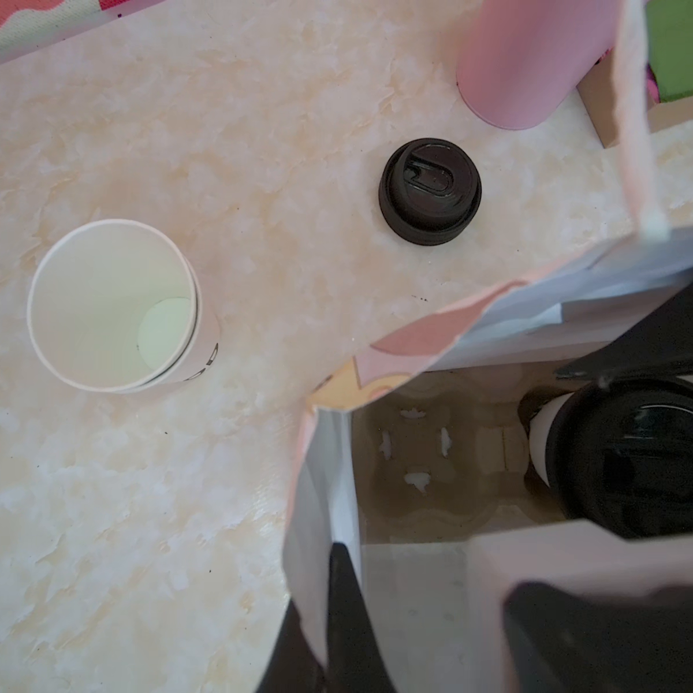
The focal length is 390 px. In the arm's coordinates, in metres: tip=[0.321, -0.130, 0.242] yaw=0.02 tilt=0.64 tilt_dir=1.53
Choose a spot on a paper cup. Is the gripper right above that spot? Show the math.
Paper cup: pixel (120, 316)
Going straight down, the gripper lands at: (315, 455)
Error right in the picture ≈ -0.140 m
Error up in the picture ≈ 0.098 m
Picture right, in the arm's axes = (cos(yaw), sin(yaw)) = (cos(0.02), sin(0.02)) = (1.000, 0.020)
Picture up, in the arm's axes = (-sin(yaw), cos(yaw)) = (-0.020, 1.000)
Move = error right × picture right + error up × picture up = -0.140 × (1.000, 0.020) + 0.098 × (-0.020, 1.000) = (-0.142, 0.095) m
Target = tip + move = (0.321, -0.130) + (-0.142, 0.095) = (0.179, -0.035) m
Length of the move = √((-0.142)² + 0.095²) = 0.171 m
Lined up (within 0.02 m)? 0.171 ≥ 0.02, so no
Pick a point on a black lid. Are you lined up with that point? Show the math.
Black lid: pixel (432, 179)
Going straight down, the gripper lands at: (315, 455)
Error right in the picture ≈ 0.101 m
Error up in the picture ≈ 0.216 m
Picture right, in the arm's axes = (cos(yaw), sin(yaw)) = (cos(0.02), sin(0.02)) = (1.000, 0.020)
Picture up, in the arm's axes = (-sin(yaw), cos(yaw)) = (-0.020, 1.000)
Move = error right × picture right + error up × picture up = 0.101 × (1.000, 0.020) + 0.216 × (-0.020, 1.000) = (0.097, 0.218) m
Target = tip + move = (0.321, -0.130) + (0.097, 0.218) = (0.418, 0.088) m
Length of the move = √(0.097² + 0.218²) = 0.239 m
Lined up (within 0.02 m)? 0.239 ≥ 0.02, so no
